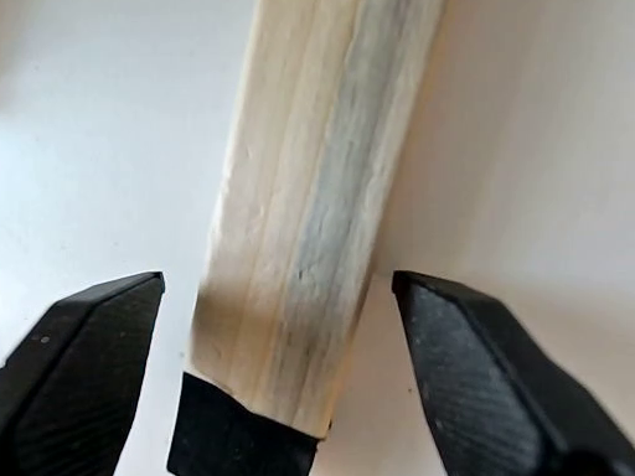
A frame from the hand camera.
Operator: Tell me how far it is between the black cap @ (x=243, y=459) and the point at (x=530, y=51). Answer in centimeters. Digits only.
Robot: 11.6
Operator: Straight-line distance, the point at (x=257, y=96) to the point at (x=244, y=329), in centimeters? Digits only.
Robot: 5.5
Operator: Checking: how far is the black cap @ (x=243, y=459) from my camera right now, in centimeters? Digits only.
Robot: 9.3
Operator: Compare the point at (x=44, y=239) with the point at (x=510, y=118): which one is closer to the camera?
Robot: point at (x=510, y=118)
